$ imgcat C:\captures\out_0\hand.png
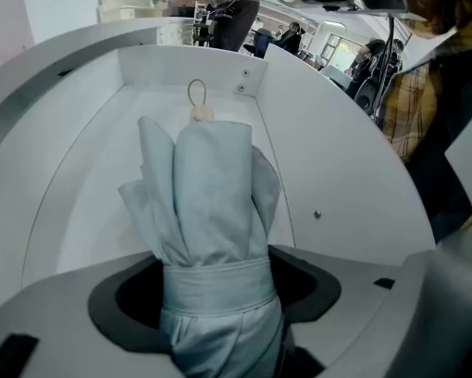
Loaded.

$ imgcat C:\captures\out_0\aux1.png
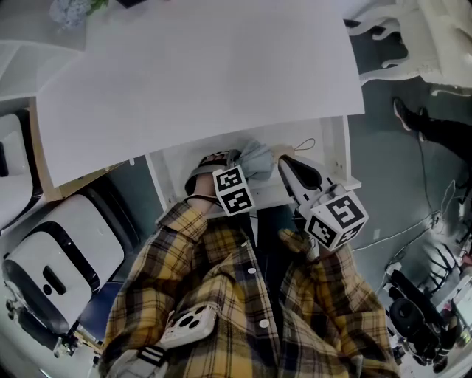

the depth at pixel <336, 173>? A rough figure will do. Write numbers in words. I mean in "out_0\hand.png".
one hundred two millimetres

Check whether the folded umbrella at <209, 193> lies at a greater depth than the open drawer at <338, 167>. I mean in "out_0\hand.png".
nope

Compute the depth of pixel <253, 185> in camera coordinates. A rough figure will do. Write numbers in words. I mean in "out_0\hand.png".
ninety-three millimetres

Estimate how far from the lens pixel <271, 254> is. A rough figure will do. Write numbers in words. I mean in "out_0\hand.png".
ninety-seven millimetres

